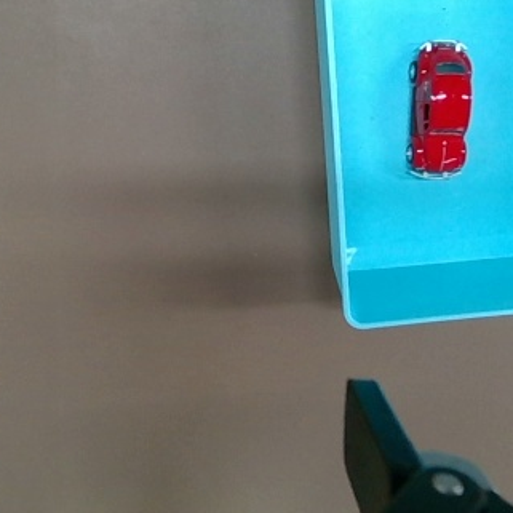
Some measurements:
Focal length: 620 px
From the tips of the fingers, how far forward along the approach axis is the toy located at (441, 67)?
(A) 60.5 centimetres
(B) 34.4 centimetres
B
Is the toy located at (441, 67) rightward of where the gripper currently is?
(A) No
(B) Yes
B
